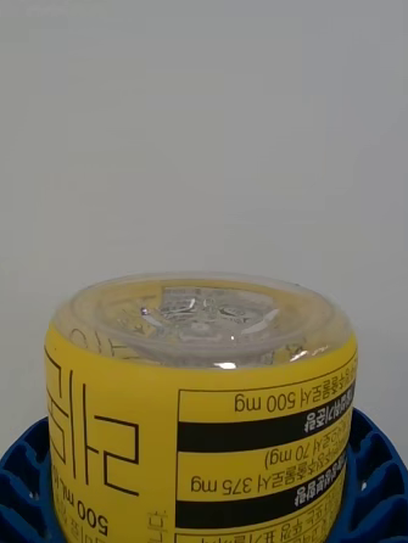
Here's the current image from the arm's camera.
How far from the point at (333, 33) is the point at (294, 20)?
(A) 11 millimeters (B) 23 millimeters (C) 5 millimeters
(B) 23 millimeters
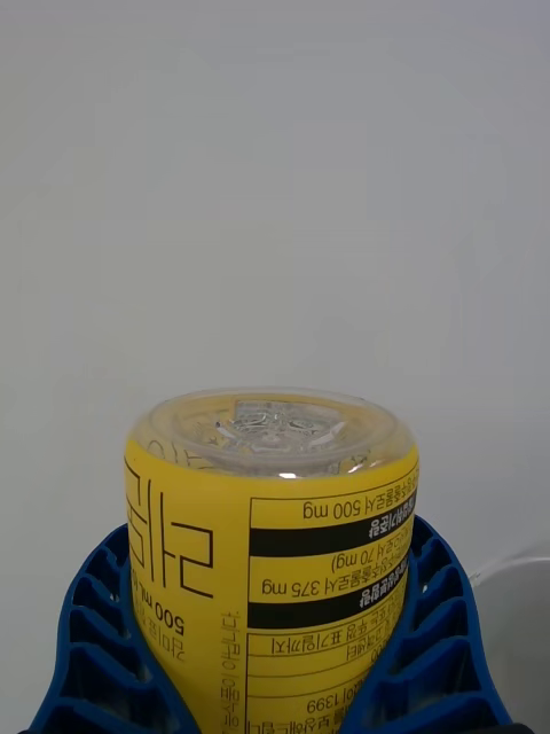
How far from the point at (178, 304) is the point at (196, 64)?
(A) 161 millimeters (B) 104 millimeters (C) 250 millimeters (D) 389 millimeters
(A) 161 millimeters
